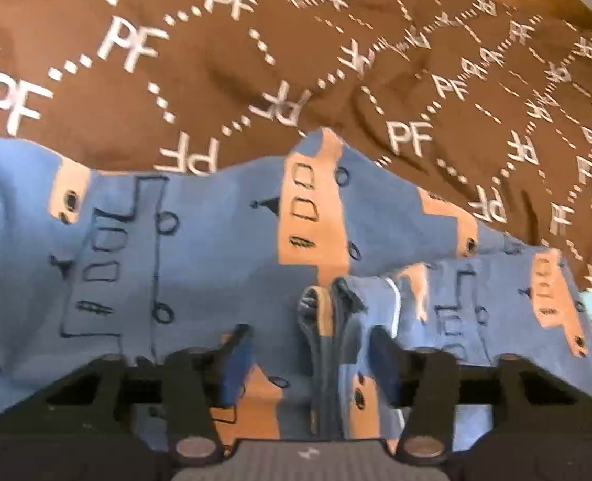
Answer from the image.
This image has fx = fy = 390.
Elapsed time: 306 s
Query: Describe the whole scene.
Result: A blue fabric item printed with orange and outlined vehicle shapes lies partly folded on a brown cloth. The brown cloth has white letters and dotted lines across it. Dark gripper fingers reach in from the bottom of the view.
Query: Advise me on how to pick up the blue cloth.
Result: Pinch a raised fold and lift gently.
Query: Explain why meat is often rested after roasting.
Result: Resting lets the juices settle so the meat stays moist when it is cut.
Query: Is the blue pants at x=181, y=254 nearer the camera than the brown bedspread at x=212, y=59, or is it the reverse? Reply in plain English.
Result: Closer: the blue pants
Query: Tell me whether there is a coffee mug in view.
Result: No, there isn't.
Query: Tell me how far it is between the blue pants at x=181, y=254 and the brown bedspread at x=212, y=59. No need to be exact. Reply in plain English.
Result: Looks like 112 mm.
Query: Pixel x=83, y=37 to pixel x=517, y=317, how far? No need to be exact. Reply in plain English.
Result: I get 291 mm.
Query: distance camera pixel x=261, y=284
No need to be exact. Reply in plain English.
Result: Estimated at 172 mm.
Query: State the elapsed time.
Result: The elapsed time is 306 seconds.
